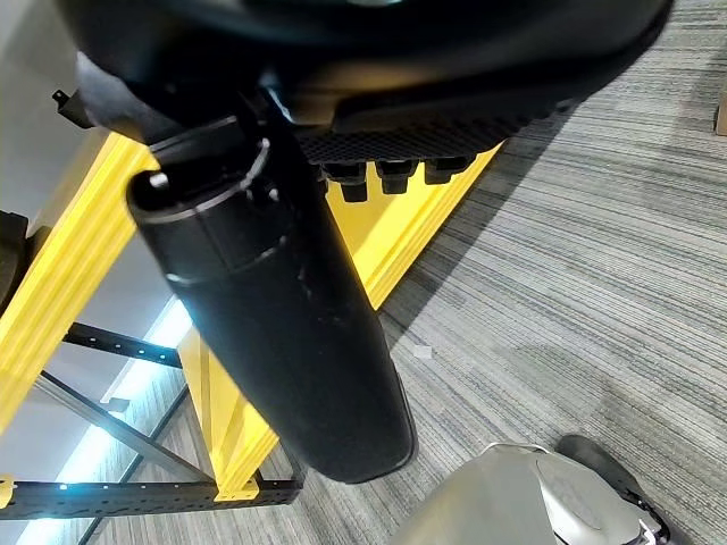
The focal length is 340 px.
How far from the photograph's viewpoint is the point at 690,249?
1.691 ft

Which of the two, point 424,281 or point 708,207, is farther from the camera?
point 424,281

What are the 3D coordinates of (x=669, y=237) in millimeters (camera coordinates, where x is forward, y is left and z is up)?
(535, -483, 69)

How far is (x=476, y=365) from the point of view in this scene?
64.2cm

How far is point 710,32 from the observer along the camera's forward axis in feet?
1.98

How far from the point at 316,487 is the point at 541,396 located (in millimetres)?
513

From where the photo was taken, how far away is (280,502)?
760mm

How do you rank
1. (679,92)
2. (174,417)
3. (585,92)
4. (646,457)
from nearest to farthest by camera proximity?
1. (585,92)
2. (646,457)
3. (679,92)
4. (174,417)

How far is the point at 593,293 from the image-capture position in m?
0.57

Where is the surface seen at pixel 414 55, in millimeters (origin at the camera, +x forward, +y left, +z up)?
(47, -7, 31)

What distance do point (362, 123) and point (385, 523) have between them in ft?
2.45

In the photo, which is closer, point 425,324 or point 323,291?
point 323,291

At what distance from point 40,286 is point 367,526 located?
2.129 ft

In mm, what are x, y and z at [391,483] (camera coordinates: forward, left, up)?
(658, -57, -386)

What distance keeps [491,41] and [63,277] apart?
442 mm

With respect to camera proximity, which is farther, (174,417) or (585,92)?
(174,417)

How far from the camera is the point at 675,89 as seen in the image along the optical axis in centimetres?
60.7

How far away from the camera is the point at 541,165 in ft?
2.33

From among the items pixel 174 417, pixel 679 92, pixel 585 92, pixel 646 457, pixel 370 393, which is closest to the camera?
pixel 585 92

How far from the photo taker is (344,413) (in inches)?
2.87

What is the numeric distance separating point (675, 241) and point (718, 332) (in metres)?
0.15

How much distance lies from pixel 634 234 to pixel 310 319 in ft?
2.25

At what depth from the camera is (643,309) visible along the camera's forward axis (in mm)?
524
